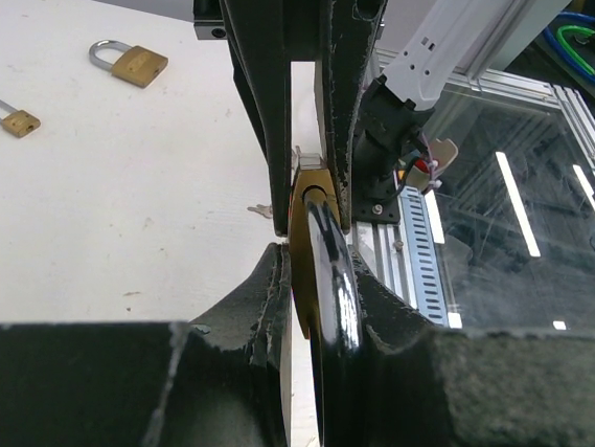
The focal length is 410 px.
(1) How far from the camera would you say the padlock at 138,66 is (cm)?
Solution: 58.2 centimeters
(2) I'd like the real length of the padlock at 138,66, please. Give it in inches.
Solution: 4.2 inches
